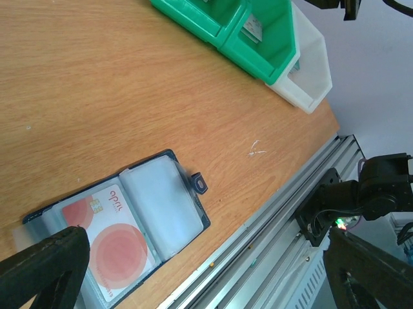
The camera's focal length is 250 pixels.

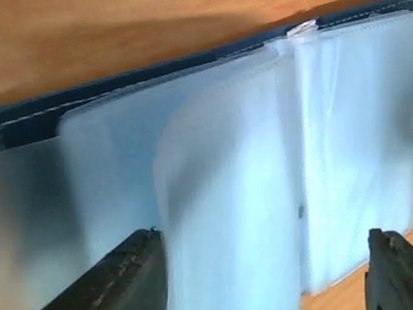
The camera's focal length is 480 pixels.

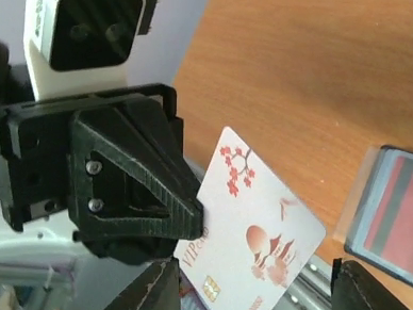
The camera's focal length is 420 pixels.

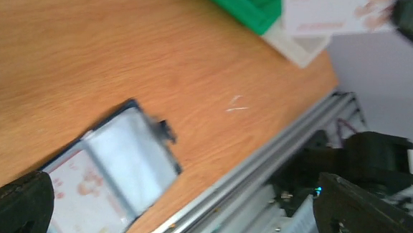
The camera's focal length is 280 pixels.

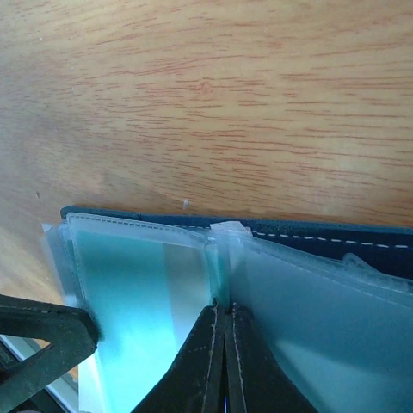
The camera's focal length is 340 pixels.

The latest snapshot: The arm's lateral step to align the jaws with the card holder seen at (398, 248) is 0.032 metres to the right.
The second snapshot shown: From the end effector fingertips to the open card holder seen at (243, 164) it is 0.033 metres.
